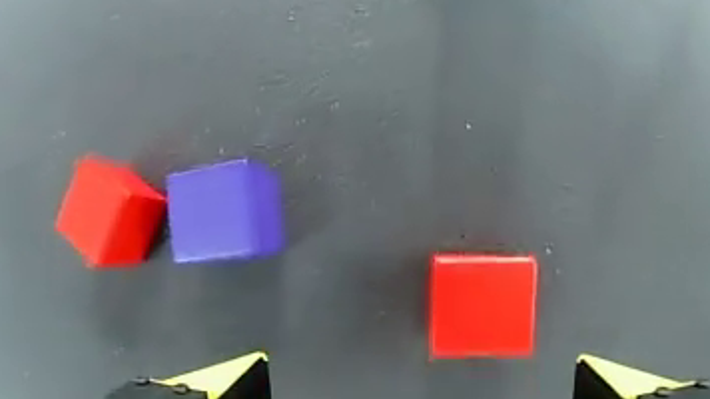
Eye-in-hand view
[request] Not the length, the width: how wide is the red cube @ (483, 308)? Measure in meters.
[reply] 0.032 meters.
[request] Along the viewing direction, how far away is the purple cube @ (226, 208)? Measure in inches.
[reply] 4.6 inches.
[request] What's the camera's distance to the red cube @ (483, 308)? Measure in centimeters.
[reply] 11.8 centimeters.
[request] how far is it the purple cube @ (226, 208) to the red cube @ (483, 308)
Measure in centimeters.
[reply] 8.2 centimeters.
